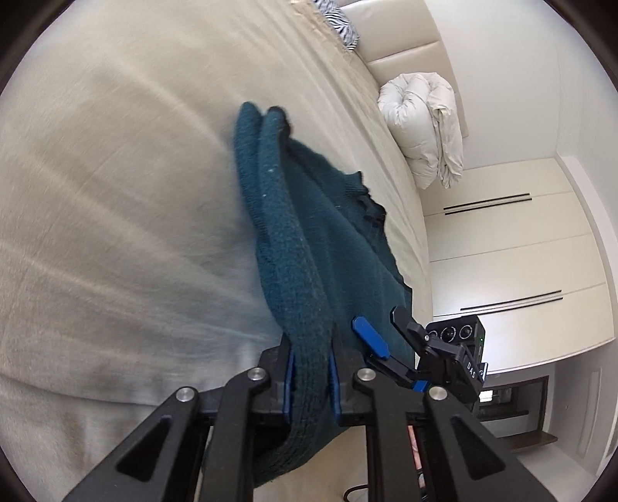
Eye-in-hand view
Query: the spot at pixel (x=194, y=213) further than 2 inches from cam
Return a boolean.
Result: True
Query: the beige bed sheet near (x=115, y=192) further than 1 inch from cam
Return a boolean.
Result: True
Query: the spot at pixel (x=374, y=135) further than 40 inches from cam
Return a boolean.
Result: False
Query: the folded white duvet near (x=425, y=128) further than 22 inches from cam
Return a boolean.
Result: True
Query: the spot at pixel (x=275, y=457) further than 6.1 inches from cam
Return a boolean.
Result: False
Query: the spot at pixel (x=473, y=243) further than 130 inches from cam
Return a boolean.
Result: False
